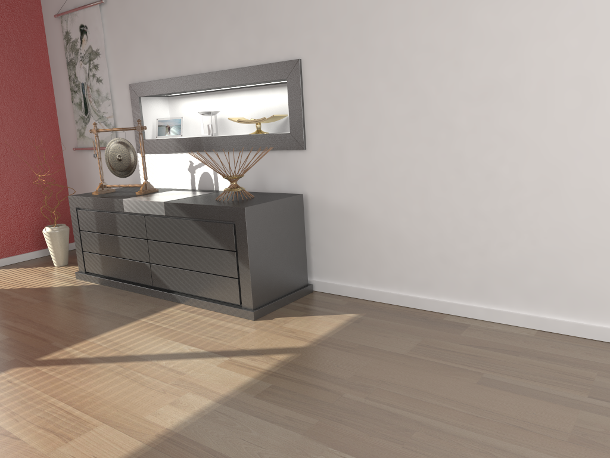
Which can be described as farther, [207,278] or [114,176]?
[114,176]

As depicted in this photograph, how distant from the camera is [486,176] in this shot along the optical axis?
8.22 feet

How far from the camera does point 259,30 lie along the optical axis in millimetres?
3144

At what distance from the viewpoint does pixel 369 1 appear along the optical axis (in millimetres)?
2692

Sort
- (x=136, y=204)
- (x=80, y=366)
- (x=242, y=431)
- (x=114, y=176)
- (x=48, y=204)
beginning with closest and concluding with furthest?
(x=242, y=431) < (x=80, y=366) < (x=136, y=204) < (x=114, y=176) < (x=48, y=204)

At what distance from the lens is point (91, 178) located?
4.51m

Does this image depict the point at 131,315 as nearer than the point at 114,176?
Yes

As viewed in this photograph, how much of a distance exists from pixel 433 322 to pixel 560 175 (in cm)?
91

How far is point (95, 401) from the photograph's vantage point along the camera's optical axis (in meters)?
2.06

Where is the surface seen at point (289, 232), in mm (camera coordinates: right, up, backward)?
(-90, -19, -3024)

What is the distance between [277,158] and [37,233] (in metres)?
2.57

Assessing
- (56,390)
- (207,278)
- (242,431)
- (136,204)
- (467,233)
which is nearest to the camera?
(242,431)

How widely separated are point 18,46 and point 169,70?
5.28 feet

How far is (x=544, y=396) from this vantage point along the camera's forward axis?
6.24ft

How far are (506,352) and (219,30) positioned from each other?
8.21 ft

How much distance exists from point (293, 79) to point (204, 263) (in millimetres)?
1174

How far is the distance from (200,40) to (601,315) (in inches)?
110

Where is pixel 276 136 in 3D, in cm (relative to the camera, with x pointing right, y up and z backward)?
(-17, 56, -319)

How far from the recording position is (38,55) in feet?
14.7

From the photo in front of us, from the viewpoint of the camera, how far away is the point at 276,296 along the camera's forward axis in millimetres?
2975

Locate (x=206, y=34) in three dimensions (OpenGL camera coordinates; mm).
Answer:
(-635, 1253, -3403)

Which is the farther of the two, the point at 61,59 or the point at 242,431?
the point at 61,59

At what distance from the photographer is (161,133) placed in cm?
397
